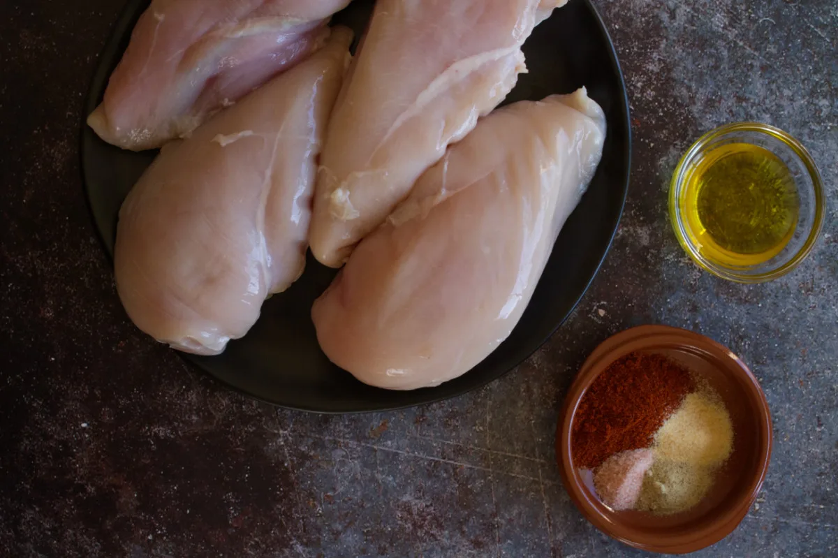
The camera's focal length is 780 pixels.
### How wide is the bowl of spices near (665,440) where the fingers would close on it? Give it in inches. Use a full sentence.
In reality, the bowl of spices near (665,440) is 4.0 inches wide.

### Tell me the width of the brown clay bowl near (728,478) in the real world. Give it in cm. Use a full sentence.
The real-world width of the brown clay bowl near (728,478) is close to 9.9 centimetres.

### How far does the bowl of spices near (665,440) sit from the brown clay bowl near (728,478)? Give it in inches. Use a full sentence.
The brown clay bowl near (728,478) and the bowl of spices near (665,440) are 1.5 inches apart.

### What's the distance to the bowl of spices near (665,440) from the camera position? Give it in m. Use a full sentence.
The bowl of spices near (665,440) is at a depth of 0.366 metres.

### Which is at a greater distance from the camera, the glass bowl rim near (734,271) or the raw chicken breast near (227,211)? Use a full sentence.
In terms of distance to the camera, between the glass bowl rim near (734,271) and the raw chicken breast near (227,211) the larger belongs to the glass bowl rim.

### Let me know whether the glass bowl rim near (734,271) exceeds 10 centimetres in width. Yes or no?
No

